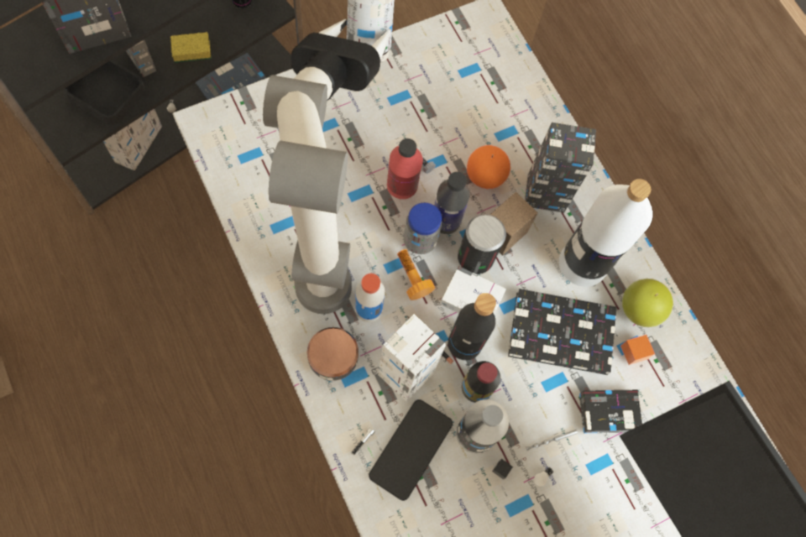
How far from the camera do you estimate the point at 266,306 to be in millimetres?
1420

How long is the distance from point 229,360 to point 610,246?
1.28 m

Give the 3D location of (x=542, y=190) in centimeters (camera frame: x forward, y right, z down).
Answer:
(144.6, 24.4, -13.5)

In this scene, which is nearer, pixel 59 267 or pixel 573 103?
pixel 573 103

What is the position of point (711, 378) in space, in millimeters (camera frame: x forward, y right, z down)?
(1425, 530, 190)

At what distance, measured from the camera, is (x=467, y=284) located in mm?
1425

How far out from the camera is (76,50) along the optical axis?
1.91 m

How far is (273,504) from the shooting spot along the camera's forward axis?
83.89 inches

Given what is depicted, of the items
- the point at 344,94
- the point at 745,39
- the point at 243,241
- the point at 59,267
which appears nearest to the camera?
the point at 745,39

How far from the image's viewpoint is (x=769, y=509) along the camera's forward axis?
942 millimetres

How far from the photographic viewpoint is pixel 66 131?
2.14 m

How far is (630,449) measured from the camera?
1.24 meters

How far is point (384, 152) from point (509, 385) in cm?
48.4

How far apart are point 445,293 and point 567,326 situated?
216mm

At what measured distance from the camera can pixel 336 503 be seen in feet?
7.03

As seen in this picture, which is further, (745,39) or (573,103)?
(573,103)

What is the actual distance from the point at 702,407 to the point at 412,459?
1.688ft

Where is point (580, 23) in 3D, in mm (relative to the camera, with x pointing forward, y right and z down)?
(1723, 369, -508)

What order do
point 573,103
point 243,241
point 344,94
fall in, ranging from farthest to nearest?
point 573,103
point 344,94
point 243,241

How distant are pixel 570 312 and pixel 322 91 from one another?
0.57 m

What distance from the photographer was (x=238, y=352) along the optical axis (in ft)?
7.42

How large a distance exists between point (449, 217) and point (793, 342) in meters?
0.66

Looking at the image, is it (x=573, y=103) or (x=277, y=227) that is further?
(x=573, y=103)
